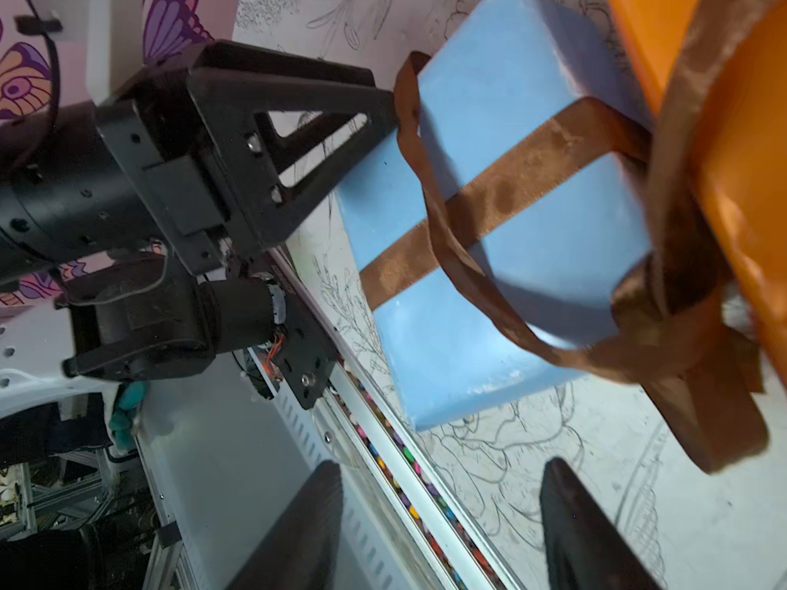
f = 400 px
To push the knotted brown satin ribbon @ column 652, row 295 toward the gripper, which side of it should your hand go on, right or left, as seen from the camera? right
Which side edge, left or right, would the knotted brown satin ribbon @ column 652, row 295 leave the frame through if it took the shortest horizontal path out? right
